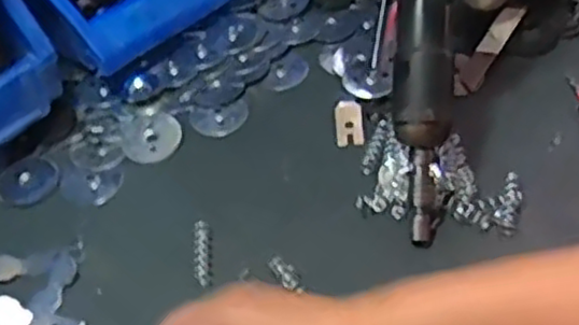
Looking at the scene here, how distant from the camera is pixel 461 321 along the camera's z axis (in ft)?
1.131

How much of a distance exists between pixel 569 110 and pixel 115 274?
1.143ft

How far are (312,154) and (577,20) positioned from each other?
25.7cm

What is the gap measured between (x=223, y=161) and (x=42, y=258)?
0.147 metres

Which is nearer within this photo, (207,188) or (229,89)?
(207,188)

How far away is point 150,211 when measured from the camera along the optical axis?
554 mm

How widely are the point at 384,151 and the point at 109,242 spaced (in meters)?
0.208

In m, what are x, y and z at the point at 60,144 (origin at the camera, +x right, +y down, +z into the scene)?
(-0.176, -0.013, 0.604)

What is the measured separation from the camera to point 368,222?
0.524 meters

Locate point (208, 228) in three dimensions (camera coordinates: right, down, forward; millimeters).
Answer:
(-56, 47, 527)

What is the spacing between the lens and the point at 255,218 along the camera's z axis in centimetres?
53.6

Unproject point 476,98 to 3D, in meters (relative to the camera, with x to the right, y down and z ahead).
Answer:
(0.149, -0.051, 0.594)

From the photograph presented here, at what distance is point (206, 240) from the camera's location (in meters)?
0.522

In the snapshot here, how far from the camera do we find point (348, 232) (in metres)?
0.522

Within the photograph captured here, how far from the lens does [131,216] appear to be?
55.1 cm

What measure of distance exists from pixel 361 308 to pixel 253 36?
35.5 cm

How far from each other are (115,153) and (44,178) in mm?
55

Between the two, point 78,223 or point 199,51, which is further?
point 199,51

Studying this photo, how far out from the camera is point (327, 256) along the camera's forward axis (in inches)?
20.03

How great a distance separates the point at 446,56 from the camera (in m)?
0.490
